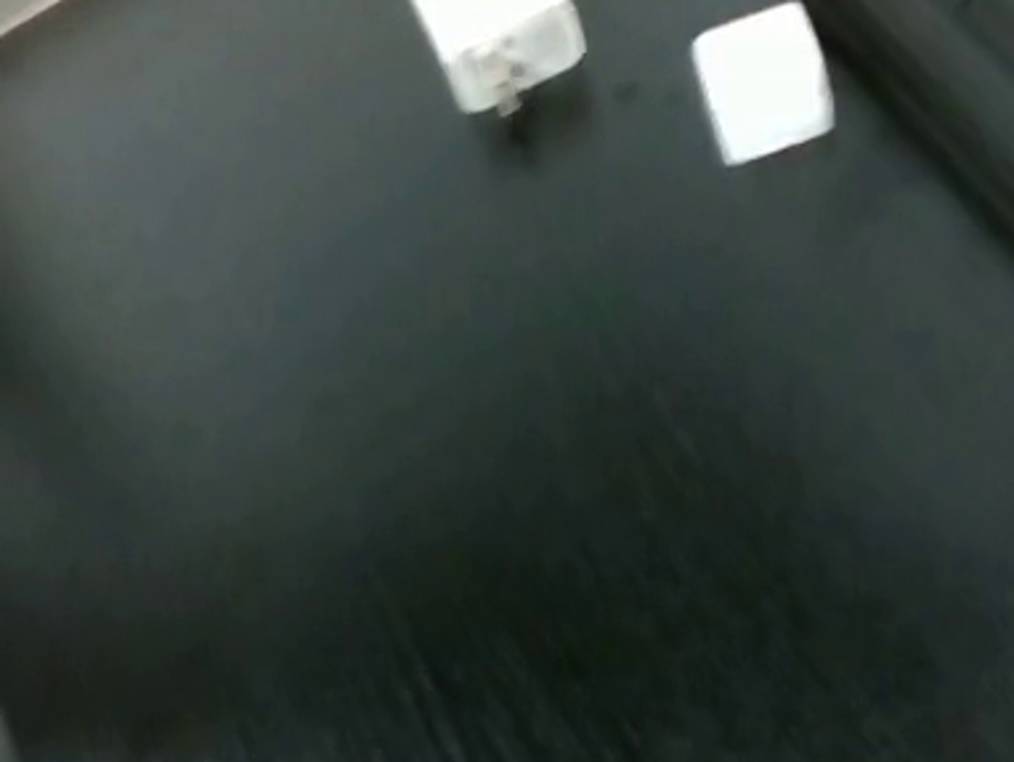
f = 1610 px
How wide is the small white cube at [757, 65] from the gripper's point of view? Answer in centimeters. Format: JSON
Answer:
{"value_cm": 3.8}
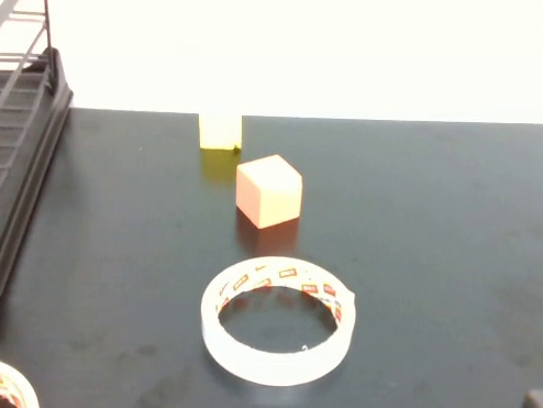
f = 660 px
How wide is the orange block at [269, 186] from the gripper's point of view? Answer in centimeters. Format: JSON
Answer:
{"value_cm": 4.9}
